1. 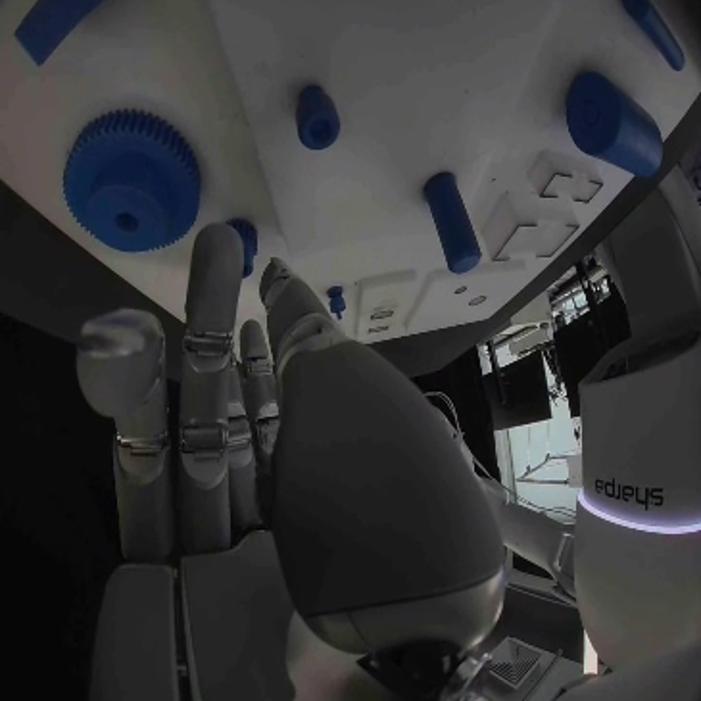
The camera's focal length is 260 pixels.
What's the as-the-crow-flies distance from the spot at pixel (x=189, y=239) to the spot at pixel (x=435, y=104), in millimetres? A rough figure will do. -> 132 mm
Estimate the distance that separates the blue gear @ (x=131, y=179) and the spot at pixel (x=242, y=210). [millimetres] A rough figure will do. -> 61 mm
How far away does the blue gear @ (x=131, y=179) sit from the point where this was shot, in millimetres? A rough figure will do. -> 65 mm
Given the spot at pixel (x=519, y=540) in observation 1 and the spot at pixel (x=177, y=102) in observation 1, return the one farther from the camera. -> the spot at pixel (x=519, y=540) in observation 1
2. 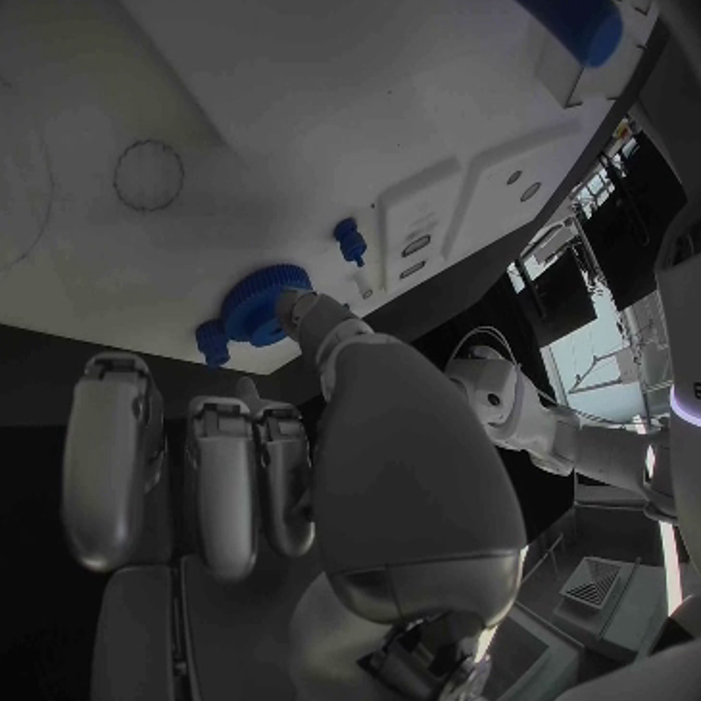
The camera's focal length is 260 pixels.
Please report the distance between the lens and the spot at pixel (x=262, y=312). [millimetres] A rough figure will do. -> 146 mm
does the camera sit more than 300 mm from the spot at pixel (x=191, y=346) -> no
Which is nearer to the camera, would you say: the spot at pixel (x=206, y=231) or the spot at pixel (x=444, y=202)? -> the spot at pixel (x=206, y=231)
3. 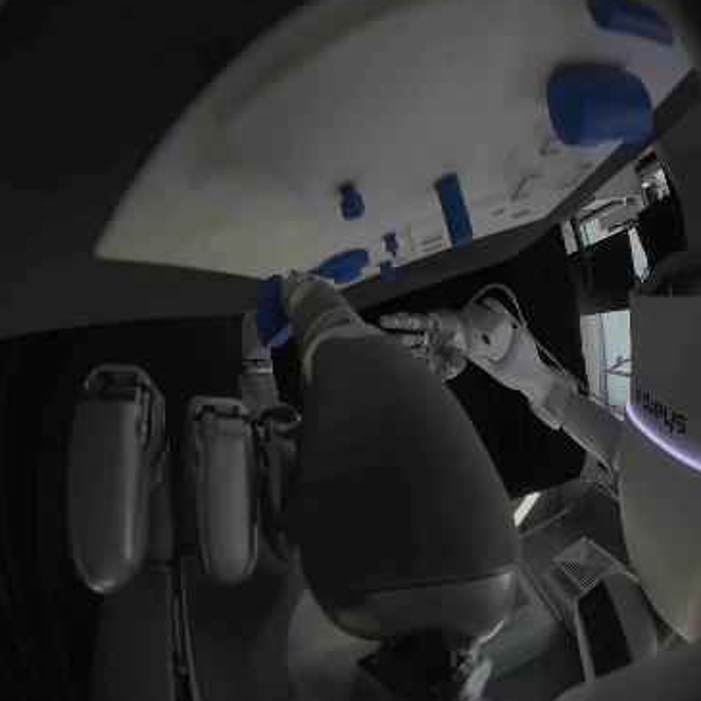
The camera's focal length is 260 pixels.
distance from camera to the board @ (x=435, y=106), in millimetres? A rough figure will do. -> 91 mm
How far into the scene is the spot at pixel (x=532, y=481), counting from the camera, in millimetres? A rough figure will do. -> 1277 mm
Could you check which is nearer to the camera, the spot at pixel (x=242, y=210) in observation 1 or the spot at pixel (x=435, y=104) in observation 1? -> the spot at pixel (x=435, y=104) in observation 1
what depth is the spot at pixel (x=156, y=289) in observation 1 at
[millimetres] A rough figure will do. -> 148 mm
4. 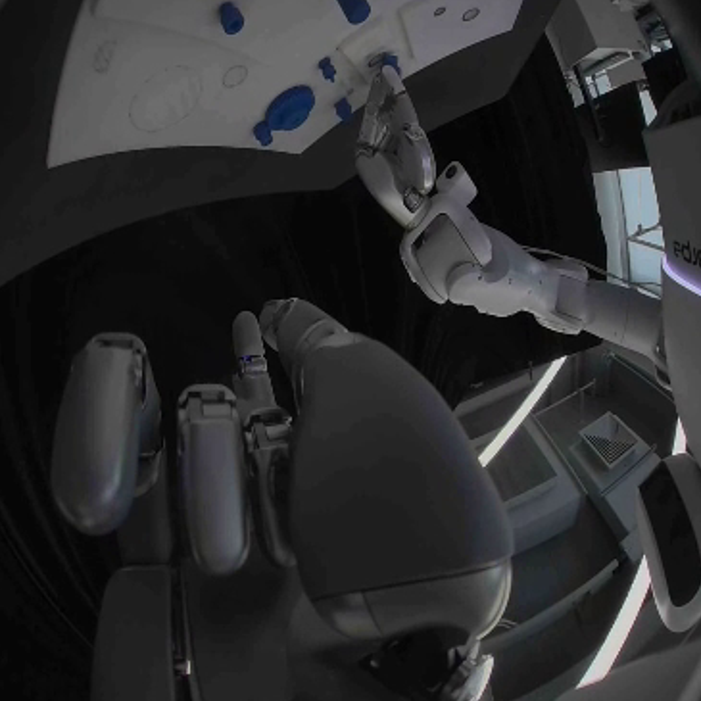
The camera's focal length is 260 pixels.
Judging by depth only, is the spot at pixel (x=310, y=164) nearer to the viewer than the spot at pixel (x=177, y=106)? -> no
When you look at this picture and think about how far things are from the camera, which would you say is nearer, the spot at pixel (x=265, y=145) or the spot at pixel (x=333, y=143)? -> the spot at pixel (x=265, y=145)
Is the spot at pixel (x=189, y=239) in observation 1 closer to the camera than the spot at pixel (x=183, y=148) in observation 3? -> no
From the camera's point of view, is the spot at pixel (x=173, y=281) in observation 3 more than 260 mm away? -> no
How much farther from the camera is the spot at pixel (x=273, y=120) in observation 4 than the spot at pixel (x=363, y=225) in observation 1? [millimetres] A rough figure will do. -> 93 mm
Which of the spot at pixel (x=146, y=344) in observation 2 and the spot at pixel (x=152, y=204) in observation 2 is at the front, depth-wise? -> the spot at pixel (x=152, y=204) in observation 2
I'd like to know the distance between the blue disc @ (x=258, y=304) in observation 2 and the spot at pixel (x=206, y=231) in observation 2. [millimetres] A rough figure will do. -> 52 mm
